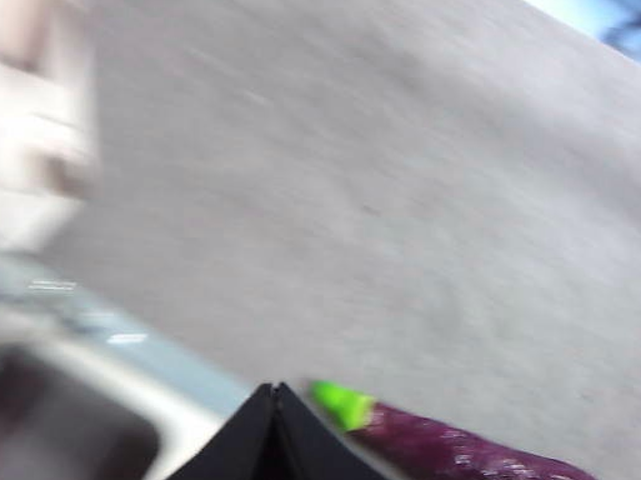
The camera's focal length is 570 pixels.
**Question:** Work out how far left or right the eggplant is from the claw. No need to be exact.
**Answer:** Right: 106mm

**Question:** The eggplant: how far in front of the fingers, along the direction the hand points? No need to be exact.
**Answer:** 142mm

